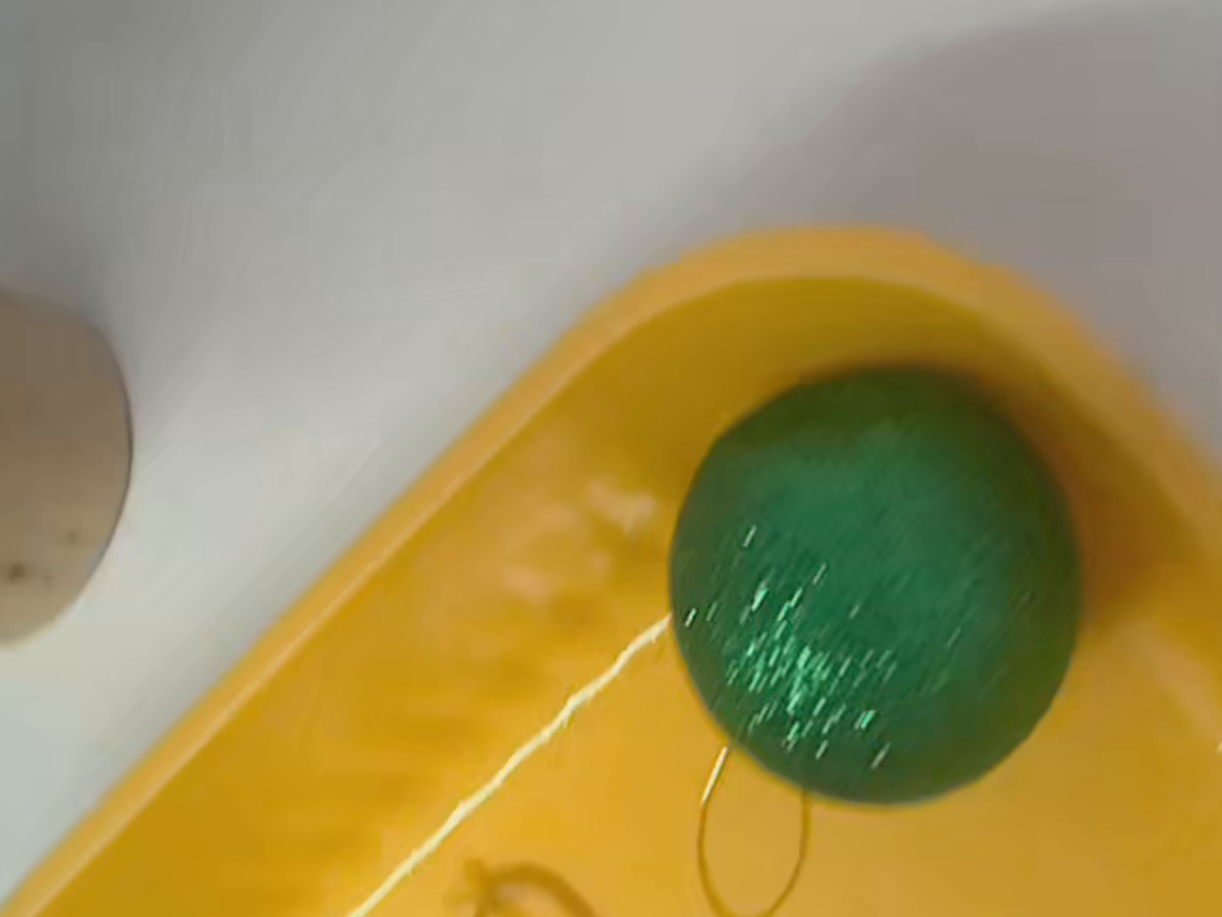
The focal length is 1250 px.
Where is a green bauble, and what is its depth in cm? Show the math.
Pixel: (878, 561)
Opposite edges: (676, 634), (1076, 545)
Span in pixels = sqrt((1076 - 676)^2 + (634 - 545)^2) = 410 px
Physical span ≈ 5.3 cm
Depth = focal length * physical span / span in pixels = 1250 * 5.3 / 410 = 16.2 cm
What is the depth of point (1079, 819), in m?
0.19
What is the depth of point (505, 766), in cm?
22.5
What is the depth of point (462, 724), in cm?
21.5
